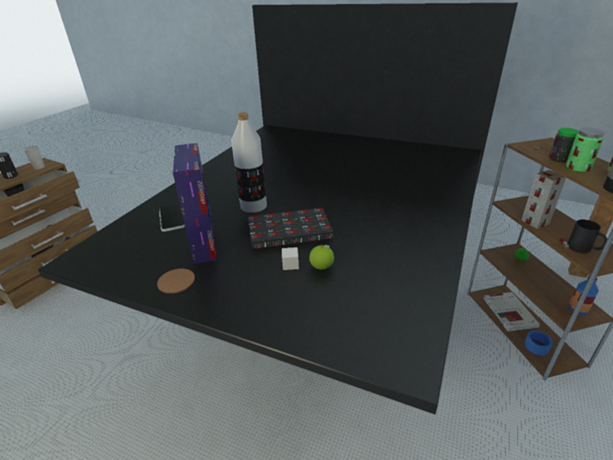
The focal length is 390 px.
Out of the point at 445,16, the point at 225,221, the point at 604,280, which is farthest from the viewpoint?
the point at 604,280

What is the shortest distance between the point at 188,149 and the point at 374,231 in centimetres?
57.3

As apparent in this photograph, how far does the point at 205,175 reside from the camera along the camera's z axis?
153.8 cm

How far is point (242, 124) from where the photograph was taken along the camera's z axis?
115.6 centimetres

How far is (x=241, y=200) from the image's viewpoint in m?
1.28

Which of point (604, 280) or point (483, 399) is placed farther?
point (604, 280)

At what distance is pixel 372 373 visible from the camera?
756 mm

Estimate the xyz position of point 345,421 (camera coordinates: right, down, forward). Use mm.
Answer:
(145, 716, 1471)

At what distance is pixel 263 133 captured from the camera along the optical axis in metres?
1.93

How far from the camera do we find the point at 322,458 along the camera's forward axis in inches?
53.54

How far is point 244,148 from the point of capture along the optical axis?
1.17 meters

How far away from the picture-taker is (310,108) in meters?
1.89

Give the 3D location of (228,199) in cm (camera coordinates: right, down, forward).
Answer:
(-27.1, -10.5, 136.7)

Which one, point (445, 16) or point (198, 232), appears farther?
point (445, 16)

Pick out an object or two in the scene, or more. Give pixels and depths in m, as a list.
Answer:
- box (194,202): 0.969 m
- cube (290,258): 1.011 m
- bottle (248,165): 1.198 m

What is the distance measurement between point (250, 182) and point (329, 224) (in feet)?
0.93

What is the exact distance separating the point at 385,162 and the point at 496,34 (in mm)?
603

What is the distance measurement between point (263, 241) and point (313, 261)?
0.18 m
